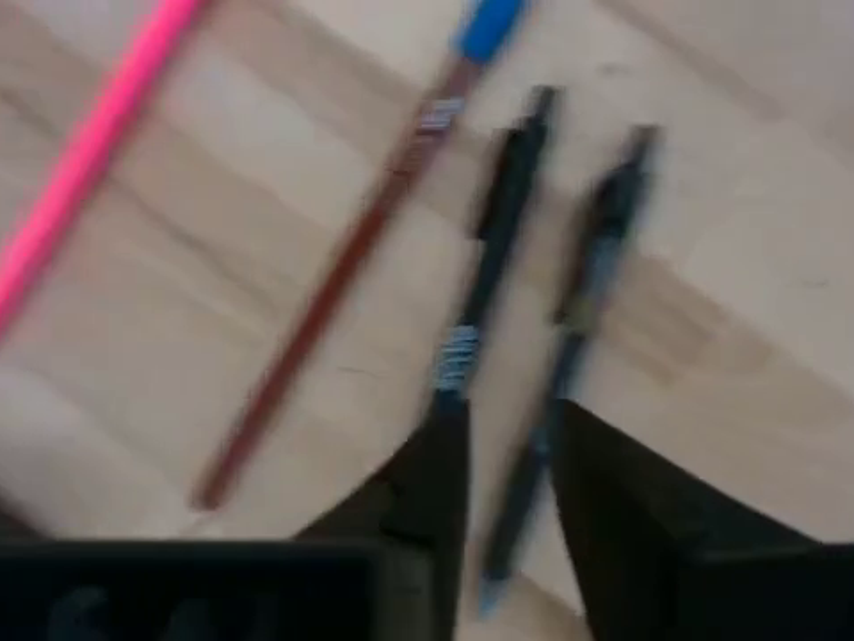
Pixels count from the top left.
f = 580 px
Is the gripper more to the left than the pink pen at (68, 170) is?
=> no
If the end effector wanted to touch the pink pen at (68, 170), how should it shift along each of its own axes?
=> left by 12.4 cm, then up by 3.9 cm, then forward by 7.7 cm
